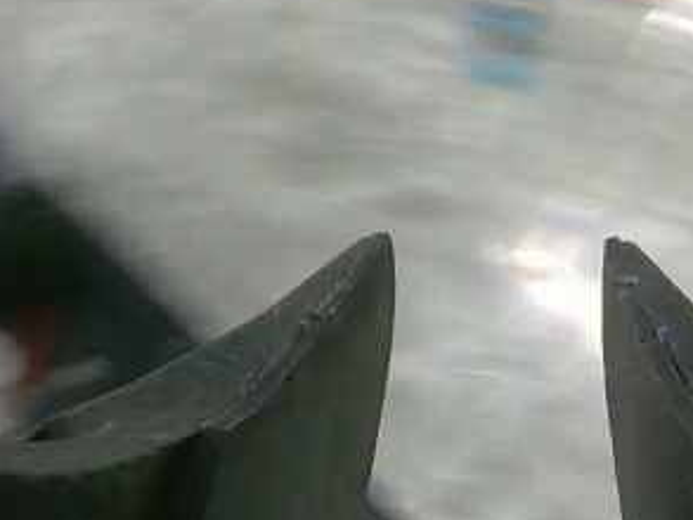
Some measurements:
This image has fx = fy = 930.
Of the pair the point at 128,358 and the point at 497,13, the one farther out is the point at 128,358.
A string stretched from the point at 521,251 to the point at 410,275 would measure 50 millimeters.
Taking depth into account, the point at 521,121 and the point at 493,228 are 42 millimeters apart.
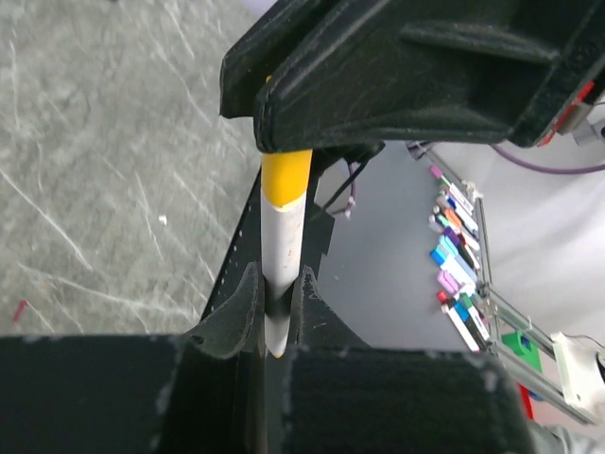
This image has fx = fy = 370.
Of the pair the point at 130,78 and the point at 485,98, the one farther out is the point at 130,78.
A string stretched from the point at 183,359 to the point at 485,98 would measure 105 millimeters.
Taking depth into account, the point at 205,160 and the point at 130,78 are 118 millimeters apart.
